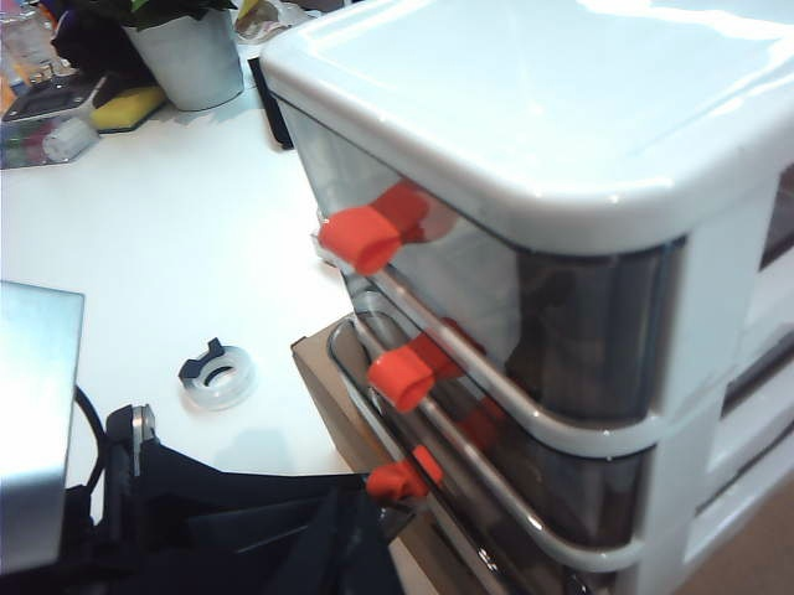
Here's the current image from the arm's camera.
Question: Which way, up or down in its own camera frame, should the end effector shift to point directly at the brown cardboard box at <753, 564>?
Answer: Down

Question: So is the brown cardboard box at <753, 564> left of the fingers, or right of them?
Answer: Right

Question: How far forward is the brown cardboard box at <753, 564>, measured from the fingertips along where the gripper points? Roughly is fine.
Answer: 47 mm

